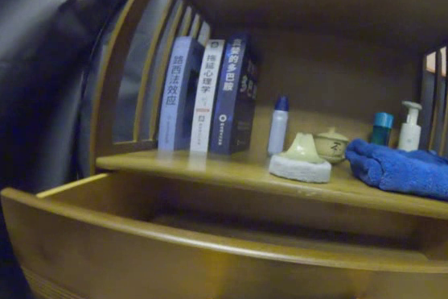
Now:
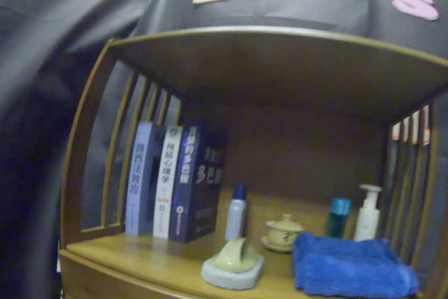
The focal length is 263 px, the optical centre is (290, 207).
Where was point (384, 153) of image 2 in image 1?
[419, 81]
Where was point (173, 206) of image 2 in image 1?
[214, 115]
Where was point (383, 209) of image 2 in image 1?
[423, 127]
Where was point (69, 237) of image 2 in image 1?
[100, 150]
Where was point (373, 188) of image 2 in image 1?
[415, 106]
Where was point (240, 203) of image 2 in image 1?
[283, 114]
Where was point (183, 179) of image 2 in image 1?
[227, 87]
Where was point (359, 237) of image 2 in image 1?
[404, 149]
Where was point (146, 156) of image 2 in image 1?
[185, 68]
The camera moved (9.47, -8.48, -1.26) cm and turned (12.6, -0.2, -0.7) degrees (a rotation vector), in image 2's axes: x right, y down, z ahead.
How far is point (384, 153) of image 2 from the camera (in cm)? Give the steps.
In image 1: (419, 81)
Lens distortion: too large to triangulate
Depth ≈ 59.6 cm
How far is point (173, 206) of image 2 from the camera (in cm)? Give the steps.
In image 1: (214, 115)
Lens distortion: too large to triangulate
Depth ≈ 47.5 cm
